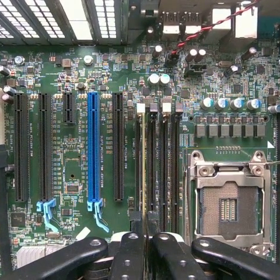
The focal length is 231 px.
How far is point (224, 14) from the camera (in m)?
0.171
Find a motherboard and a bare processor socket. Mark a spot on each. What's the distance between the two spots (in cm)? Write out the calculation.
Motherboard: at (78, 87), depth ≈ 19.5 cm
Bare processor socket: at (229, 204), depth ≈ 19.8 cm
Offset across the image ≈ 16.5 cm
Depth offset = 19.8 − 19.5 = 0.3 cm
Distance = √(offset across the image² + depth offset²) = √(16.5² + 0.3²) = 16.5 cm
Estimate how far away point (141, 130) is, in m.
0.194
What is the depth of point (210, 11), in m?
0.176
